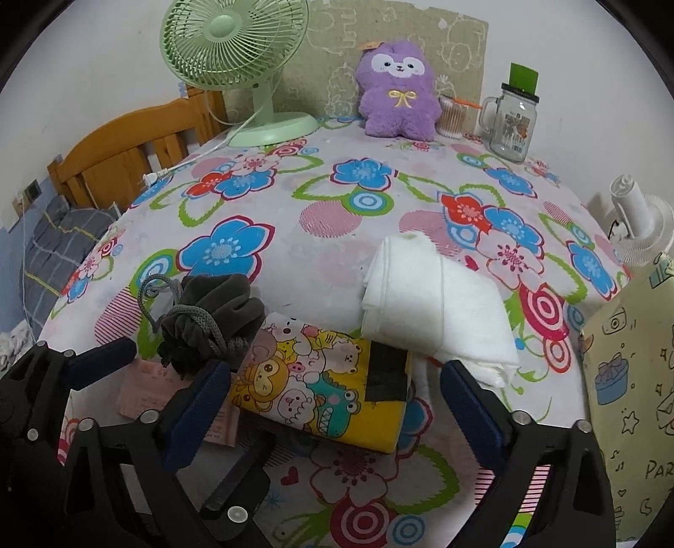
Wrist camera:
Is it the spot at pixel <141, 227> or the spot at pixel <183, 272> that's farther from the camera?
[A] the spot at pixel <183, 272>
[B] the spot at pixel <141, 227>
B
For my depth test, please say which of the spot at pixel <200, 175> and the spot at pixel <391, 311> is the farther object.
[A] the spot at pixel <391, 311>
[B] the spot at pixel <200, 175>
B
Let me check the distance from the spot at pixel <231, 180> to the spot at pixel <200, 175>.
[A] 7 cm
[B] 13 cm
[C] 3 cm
A
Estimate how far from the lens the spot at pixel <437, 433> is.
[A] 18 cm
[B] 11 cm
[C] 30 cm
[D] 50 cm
B
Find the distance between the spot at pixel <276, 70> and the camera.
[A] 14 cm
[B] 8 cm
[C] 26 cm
C
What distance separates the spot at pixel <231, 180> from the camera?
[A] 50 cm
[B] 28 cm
B
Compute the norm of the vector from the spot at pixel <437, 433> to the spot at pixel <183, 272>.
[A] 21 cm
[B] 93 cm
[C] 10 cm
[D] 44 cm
A
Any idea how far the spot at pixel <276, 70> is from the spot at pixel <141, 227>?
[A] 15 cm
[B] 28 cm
B
